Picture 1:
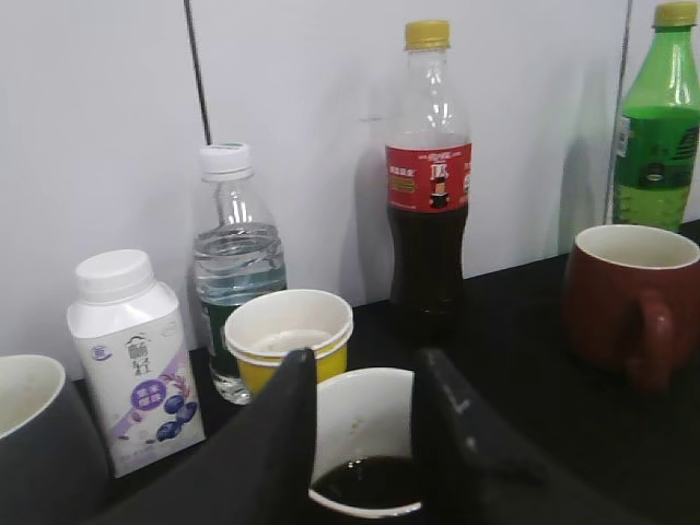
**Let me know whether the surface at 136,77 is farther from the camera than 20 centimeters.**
yes

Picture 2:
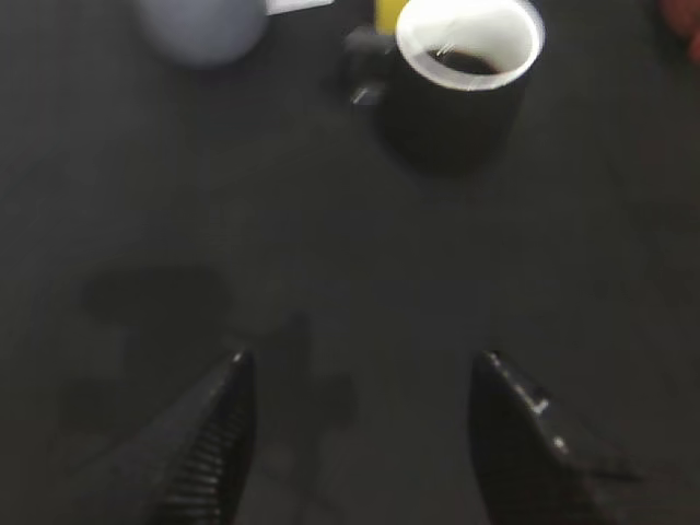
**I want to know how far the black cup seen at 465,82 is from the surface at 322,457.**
22.1 centimeters

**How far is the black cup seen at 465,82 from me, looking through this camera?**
30.6 centimeters.

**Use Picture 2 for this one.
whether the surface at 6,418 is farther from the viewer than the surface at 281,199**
no

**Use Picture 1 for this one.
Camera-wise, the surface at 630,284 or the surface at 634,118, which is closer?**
The surface at 630,284 sits closer.

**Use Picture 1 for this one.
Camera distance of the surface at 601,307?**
I'd estimate 36.2 centimeters.

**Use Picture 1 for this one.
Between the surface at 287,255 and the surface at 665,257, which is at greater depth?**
The surface at 287,255 is the farther one.

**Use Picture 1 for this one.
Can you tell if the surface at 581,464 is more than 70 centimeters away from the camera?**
no

